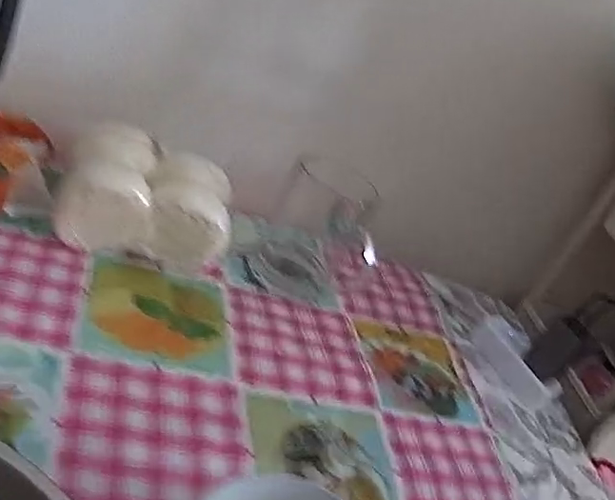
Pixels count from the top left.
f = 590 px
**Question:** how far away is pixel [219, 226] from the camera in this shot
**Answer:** I'd say 47.0 centimetres.

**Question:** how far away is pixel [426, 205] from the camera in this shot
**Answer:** I'd say 69.9 centimetres.

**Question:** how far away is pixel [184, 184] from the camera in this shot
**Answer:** I'd say 47.0 centimetres.

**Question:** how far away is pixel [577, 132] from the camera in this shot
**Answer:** I'd say 67.7 centimetres.

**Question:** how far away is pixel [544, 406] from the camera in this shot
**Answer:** I'd say 59.0 centimetres.

